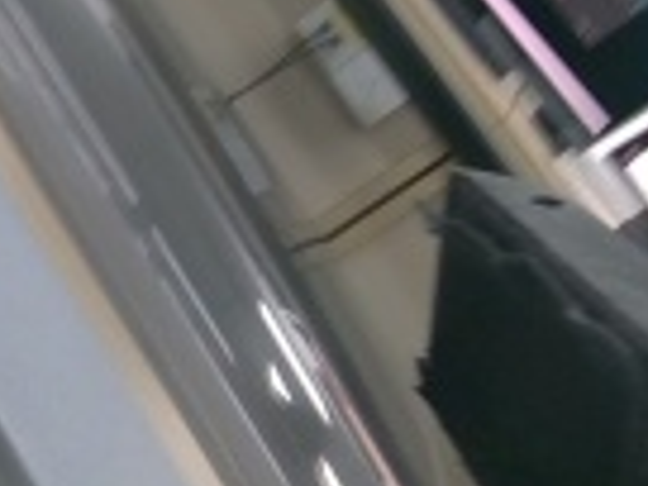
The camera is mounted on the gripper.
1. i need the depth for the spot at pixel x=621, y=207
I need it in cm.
Approx. 170.1 centimetres.
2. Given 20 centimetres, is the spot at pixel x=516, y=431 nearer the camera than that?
Yes.
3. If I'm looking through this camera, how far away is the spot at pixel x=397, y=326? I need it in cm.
Approx. 150.0 centimetres.
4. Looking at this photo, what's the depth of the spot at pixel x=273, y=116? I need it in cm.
Approx. 144.7 centimetres.
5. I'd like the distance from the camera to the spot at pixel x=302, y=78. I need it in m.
Approx. 1.423 metres.
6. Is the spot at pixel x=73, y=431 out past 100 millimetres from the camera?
Yes.
